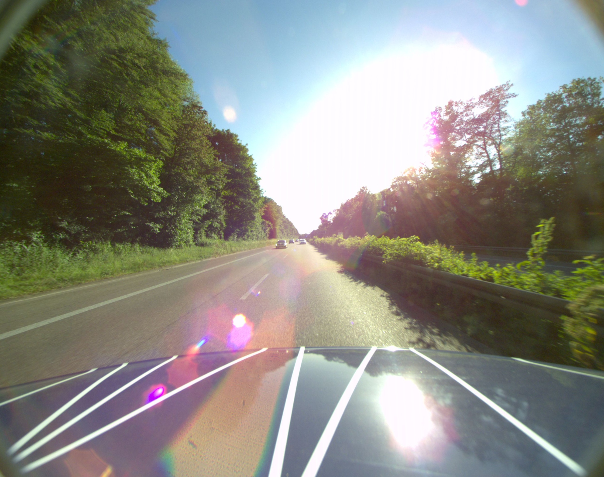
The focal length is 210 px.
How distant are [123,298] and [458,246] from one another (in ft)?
92.6

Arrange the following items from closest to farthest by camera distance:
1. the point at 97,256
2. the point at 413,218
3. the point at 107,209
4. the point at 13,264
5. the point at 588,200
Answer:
the point at 13,264
the point at 97,256
the point at 107,209
the point at 588,200
the point at 413,218

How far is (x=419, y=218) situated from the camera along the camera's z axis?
110 feet

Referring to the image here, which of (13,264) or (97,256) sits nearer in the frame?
(13,264)

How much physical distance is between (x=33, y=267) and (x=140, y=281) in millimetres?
3820

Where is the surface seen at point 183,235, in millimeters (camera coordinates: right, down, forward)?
(-10906, -482, 19392)

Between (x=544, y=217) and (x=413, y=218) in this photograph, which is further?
(x=413, y=218)

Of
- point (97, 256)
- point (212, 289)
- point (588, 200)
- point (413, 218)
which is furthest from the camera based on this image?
point (413, 218)

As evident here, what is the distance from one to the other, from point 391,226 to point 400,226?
14.8ft

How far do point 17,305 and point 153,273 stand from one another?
557 centimetres

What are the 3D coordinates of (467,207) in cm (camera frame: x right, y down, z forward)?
(1932, -395, 2491)

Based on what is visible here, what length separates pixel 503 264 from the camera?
1303 centimetres

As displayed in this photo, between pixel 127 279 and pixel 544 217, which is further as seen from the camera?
pixel 544 217

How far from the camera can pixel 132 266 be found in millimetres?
11038

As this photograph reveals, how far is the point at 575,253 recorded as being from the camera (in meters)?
13.2

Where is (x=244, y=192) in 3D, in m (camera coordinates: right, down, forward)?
(-11.65, -9.49, 41.99)

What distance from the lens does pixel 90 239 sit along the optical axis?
12.3m

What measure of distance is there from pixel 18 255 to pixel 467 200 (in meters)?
36.1

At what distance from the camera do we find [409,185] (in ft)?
215

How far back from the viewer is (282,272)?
10.6m

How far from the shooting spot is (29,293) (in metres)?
6.55

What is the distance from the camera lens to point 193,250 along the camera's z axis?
20268 mm

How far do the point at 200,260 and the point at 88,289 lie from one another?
903 centimetres
